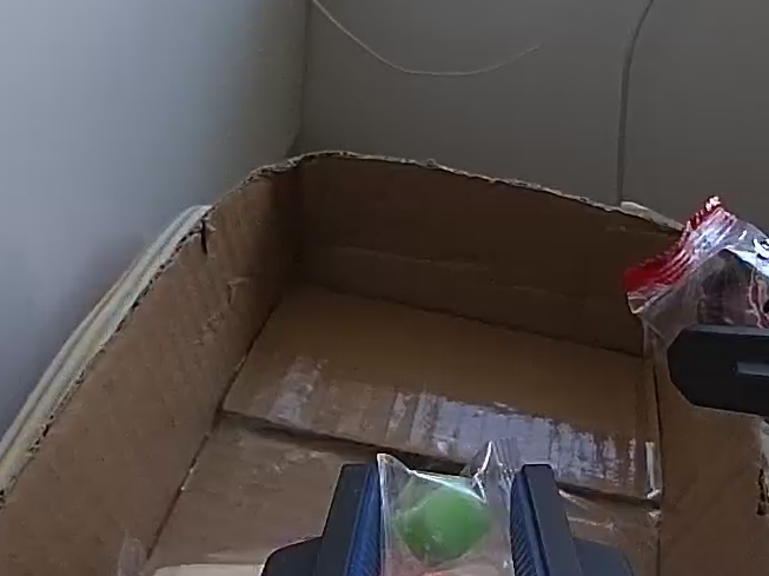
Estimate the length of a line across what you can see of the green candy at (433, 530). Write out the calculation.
True size: about 1.5 cm
Opposite edges: (408, 549), (479, 499)
Size in pixels = sqrt((479 - 408)^2 + (549 - 499)^2) = 87 px
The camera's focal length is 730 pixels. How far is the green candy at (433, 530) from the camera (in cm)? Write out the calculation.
Depth = focal length * true size / size in pixels = 730 * 1.5 / 87 = 12.6 cm
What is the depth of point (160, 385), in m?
0.201
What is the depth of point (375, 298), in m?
0.296
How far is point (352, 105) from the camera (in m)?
0.658
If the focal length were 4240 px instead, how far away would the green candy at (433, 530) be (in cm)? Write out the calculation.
Depth = focal length * true size / size in pixels = 4240 * 1.5 / 87 = 73.1 cm
